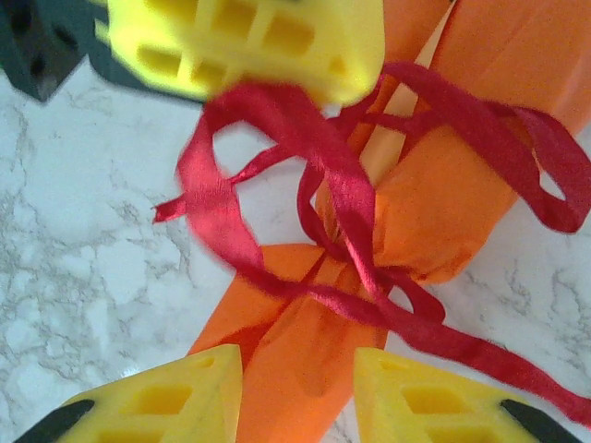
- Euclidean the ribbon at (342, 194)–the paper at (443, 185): 3.9 inches
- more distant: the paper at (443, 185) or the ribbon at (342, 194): the paper
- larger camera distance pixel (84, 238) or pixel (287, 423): pixel (84, 238)
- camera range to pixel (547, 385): 8.1 inches
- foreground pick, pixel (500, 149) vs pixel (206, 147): pixel (206, 147)
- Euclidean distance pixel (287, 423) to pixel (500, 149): 6.5 inches
